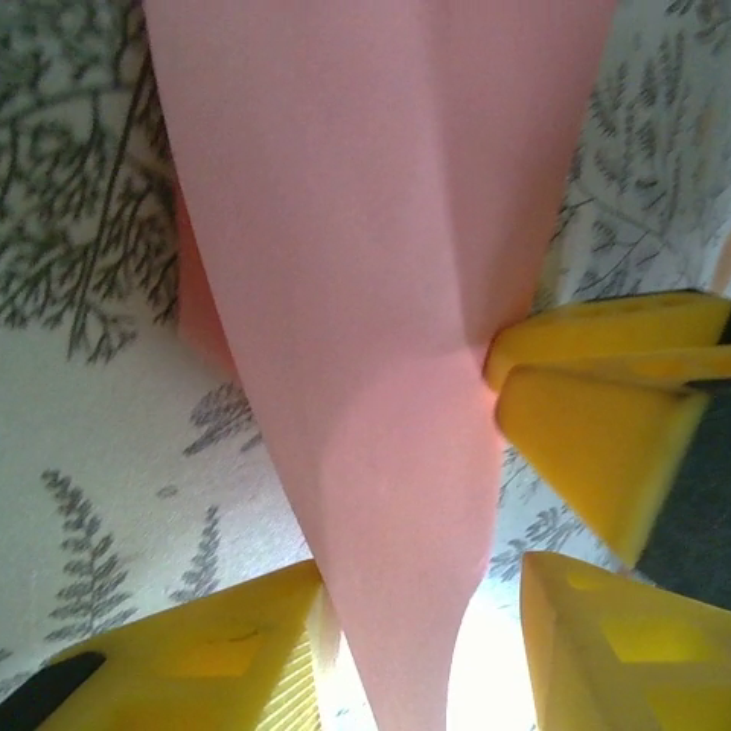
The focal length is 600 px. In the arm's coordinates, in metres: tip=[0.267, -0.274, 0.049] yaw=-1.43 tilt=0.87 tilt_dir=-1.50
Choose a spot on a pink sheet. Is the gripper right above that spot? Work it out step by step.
Pink sheet: at (373, 148)
Where the gripper would land: (306, 499)
Error right in the image ≈ 0.024 m
Error up in the image ≈ 0.060 m
Image right, in the arm's axes = (cos(yaw), sin(yaw)) = (cos(-1.43), sin(-1.43)) = (0.140, -0.990)
Image up, in the arm's axes = (-sin(yaw), cos(yaw)) = (0.990, 0.140)
Move = error right × image right + error up × image up = 0.024 × (0.140, -0.990) + 0.060 × (0.990, 0.140) = (0.063, -0.015) m
Goal = tip + move = (0.267, -0.274) + (0.063, -0.015) = (0.330, -0.289) m
Length of the move = √(0.063² + (-0.015)²) = 0.065 m
Lined up (within 0.02 m)? 0.065 ≥ 0.02, so no
